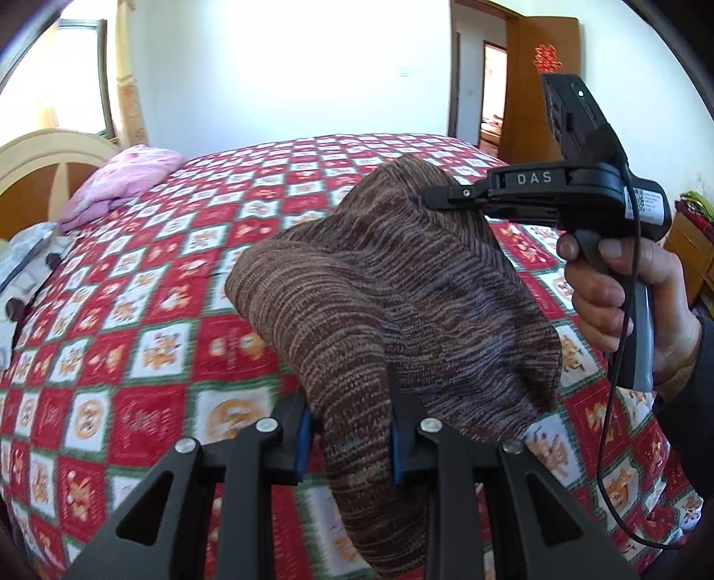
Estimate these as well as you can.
Q1. How do the surface at x=557, y=407 and the surface at x=194, y=254 compare, which is closer to the camera?
A1. the surface at x=557, y=407

Q2. is the surface at x=147, y=406 closer than 100mm to the camera
Reply YES or NO.
A2. NO

Q3. In terms of distance to the camera, which is greater: the surface at x=574, y=381 or the surface at x=441, y=232?
A3. the surface at x=574, y=381

